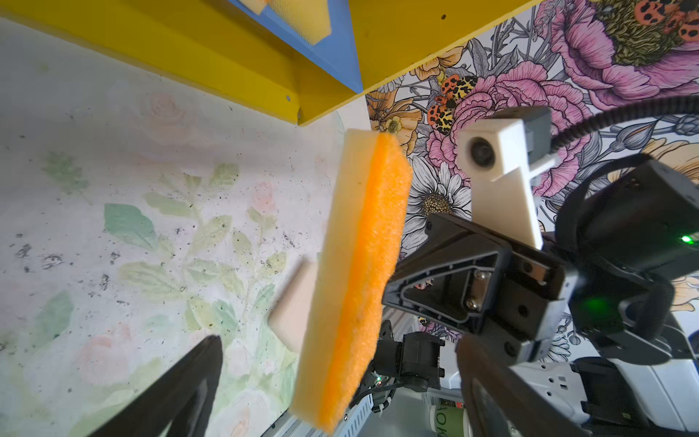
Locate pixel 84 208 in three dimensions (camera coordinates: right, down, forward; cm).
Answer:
(-22.0, -0.1, 21.1)

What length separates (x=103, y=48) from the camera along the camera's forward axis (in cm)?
23.5

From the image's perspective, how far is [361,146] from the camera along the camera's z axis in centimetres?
10.0

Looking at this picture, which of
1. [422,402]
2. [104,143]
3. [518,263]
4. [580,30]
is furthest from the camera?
[422,402]

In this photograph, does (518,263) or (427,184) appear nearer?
(518,263)

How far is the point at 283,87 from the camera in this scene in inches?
16.93

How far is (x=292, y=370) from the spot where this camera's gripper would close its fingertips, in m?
0.32

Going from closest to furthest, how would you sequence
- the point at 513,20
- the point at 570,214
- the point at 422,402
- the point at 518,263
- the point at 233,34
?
the point at 518,263 → the point at 570,214 → the point at 233,34 → the point at 513,20 → the point at 422,402

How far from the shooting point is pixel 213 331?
0.916 ft

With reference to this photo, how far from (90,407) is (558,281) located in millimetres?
345

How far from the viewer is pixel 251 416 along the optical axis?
0.30 metres

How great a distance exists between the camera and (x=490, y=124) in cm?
14.8

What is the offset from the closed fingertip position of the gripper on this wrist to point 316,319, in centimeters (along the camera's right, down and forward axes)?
(-0.9, -0.9, 0.6)

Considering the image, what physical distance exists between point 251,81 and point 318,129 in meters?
0.17

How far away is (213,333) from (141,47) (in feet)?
0.98

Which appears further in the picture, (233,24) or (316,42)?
(233,24)

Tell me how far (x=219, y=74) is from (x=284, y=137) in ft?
0.42

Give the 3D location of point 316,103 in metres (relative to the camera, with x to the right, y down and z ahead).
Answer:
(-0.043, -0.179, 0.441)

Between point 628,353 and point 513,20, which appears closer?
point 628,353

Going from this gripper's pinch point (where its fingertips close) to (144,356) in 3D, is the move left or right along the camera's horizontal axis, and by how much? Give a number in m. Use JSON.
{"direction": "left", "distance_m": 0.180}

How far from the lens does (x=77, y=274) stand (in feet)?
0.66

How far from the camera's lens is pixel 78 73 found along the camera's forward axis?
22.2cm

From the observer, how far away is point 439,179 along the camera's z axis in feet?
2.41

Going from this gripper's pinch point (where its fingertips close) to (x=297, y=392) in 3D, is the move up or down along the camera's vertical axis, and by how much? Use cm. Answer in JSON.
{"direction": "down", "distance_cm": 1.8}

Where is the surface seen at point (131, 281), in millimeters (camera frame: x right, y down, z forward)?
(-194, 62, 228)

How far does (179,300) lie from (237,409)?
5.56 inches

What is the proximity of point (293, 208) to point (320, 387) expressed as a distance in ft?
1.10
